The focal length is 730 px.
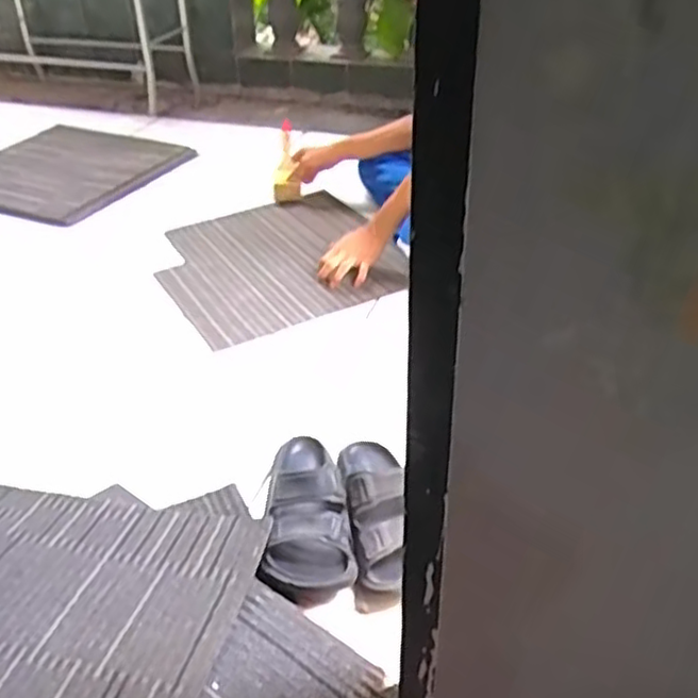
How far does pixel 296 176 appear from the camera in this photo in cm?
170.4

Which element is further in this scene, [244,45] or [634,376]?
[244,45]

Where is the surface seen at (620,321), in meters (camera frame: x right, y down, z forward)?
(0.112, -0.011, 0.302)

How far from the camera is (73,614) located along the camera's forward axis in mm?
796

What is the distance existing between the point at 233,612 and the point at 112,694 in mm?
143

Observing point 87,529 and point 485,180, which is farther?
point 87,529

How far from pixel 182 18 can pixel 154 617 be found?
6.501 ft

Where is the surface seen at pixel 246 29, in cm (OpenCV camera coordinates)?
(-32.0, -99.8, 228.5)

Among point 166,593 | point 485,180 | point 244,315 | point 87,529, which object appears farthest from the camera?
point 244,315

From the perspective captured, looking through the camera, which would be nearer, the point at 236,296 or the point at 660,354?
the point at 660,354

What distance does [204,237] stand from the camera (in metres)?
1.57

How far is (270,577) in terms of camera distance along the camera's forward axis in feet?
2.75

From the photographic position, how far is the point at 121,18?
96.79 inches

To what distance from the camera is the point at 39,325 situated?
1.69 m

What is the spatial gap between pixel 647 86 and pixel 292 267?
1.27 meters

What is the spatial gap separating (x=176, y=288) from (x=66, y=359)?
0.48 metres

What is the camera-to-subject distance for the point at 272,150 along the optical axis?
2.08m

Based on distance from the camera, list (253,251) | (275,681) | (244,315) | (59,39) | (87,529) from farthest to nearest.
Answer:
(59,39), (253,251), (244,315), (87,529), (275,681)

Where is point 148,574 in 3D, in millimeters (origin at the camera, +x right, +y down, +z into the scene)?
(-232, 260, 847)

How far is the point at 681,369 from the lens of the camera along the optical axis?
0.30 m

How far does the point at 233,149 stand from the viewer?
6.640 ft

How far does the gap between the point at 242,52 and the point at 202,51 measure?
122 millimetres

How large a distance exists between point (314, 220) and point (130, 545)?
3.134 feet
